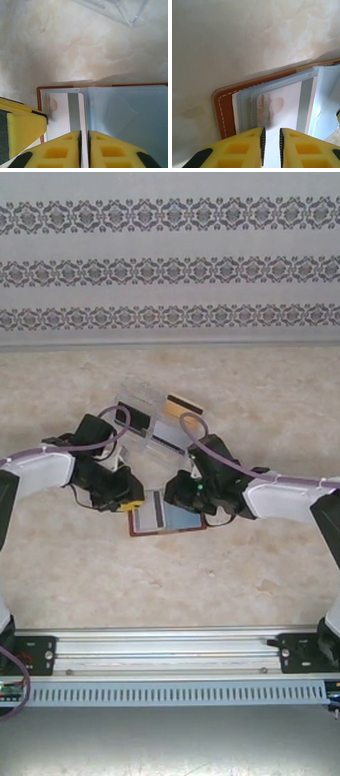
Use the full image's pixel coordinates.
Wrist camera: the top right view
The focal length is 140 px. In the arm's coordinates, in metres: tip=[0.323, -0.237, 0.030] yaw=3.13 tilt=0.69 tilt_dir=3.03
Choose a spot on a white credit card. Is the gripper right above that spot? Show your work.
White credit card: pixel (280, 103)
Spot straight below the gripper: (264, 126)
Error right in the image ≈ 0.014 m
Error up in the image ≈ 0.015 m
Image right, in the arm's axes = (cos(yaw), sin(yaw)) = (cos(3.13), sin(3.13)) = (-1.000, 0.012)
Image up, in the arm's axes = (-sin(yaw), cos(yaw)) = (-0.012, -1.000)
Move = error right · image right + error up · image up = 0.014 · (-1.000, 0.012) + 0.015 · (-0.012, -1.000) = (-0.014, -0.015) m
New position = tip + move = (0.323, -0.237) + (-0.014, -0.015) = (0.309, -0.252) m
Length of the move = √((-0.014)² + (-0.015)²) = 0.021 m
Lined up (within 0.02 m)? 0.021 ≥ 0.02, so no
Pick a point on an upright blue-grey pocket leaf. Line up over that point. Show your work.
Upright blue-grey pocket leaf: pixel (335, 92)
Spot straight below the gripper: (264, 126)
Error right in the image ≈ 0.086 m
Error up in the image ≈ -0.004 m
Image right, in the arm's axes = (cos(yaw), sin(yaw)) = (cos(3.13), sin(3.13)) = (-1.000, 0.012)
Image up, in the arm's axes = (-sin(yaw), cos(yaw)) = (-0.012, -1.000)
Move = error right · image right + error up · image up = 0.086 · (-1.000, 0.012) + (-0.004) · (-0.012, -1.000) = (-0.086, 0.005) m
New position = tip + move = (0.323, -0.237) + (-0.086, 0.005) = (0.237, -0.232) m
Length of the move = √((-0.086)² + 0.005²) = 0.086 m
Lined up before moving (within 0.02 m)? 0.086 ≥ 0.02, so no
